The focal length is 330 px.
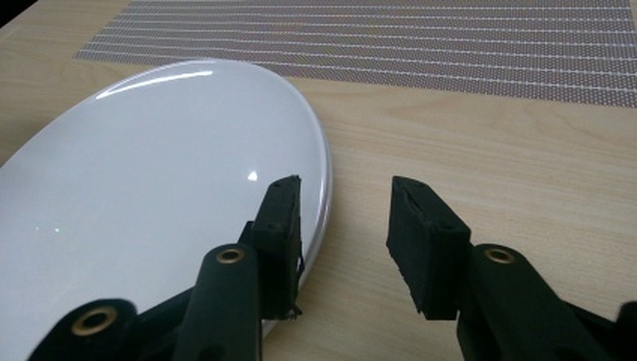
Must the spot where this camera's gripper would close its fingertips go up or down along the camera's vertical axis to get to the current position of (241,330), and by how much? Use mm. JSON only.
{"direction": "down", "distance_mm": 17}

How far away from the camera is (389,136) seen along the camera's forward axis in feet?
0.62

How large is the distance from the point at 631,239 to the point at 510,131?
70 mm

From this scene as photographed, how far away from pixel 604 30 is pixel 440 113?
118 millimetres

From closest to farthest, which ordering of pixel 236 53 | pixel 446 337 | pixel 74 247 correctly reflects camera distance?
pixel 446 337, pixel 74 247, pixel 236 53

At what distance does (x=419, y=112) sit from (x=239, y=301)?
169mm

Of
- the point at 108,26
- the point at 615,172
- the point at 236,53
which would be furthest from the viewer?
the point at 108,26

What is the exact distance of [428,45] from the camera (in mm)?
225

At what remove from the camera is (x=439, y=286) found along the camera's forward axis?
7.3 cm

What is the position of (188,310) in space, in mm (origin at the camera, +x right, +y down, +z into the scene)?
(-22, 22, 55)

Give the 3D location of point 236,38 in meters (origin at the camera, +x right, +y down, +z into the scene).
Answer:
(-0.070, -0.122, 0.280)

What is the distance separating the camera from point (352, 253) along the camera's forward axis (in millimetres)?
156

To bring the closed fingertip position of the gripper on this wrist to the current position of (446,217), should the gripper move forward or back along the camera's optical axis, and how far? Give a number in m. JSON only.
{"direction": "back", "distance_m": 0.037}

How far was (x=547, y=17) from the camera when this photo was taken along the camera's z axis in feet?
0.71

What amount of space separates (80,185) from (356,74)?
0.19 metres

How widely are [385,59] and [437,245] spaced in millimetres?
185

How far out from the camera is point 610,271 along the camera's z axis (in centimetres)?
13.0

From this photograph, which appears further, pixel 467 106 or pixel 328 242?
pixel 467 106

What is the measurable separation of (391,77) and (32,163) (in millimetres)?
233

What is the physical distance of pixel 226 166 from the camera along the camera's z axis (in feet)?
0.63

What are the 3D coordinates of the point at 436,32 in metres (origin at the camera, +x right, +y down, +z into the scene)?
(0.084, -0.105, 0.231)

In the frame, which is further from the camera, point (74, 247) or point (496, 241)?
point (74, 247)

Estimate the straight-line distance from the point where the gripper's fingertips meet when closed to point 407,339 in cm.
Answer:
6.7

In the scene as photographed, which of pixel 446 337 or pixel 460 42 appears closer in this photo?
pixel 446 337

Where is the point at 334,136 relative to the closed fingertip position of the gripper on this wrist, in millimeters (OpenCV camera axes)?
(1, -33, 86)

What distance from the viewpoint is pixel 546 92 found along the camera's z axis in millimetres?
184

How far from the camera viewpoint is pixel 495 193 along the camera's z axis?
0.16 metres
